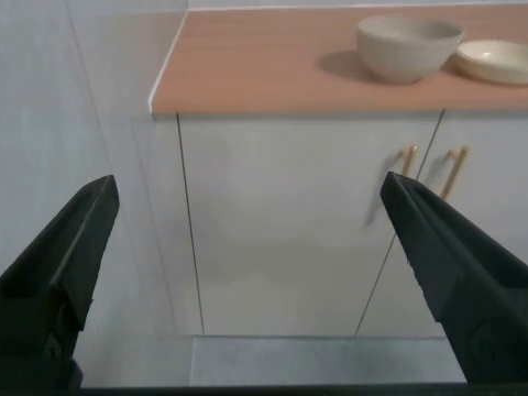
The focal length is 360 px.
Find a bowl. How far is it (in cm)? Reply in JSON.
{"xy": [406, 45], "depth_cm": 46.5}
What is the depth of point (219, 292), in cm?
79.1
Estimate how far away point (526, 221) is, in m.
0.627
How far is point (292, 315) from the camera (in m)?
0.868
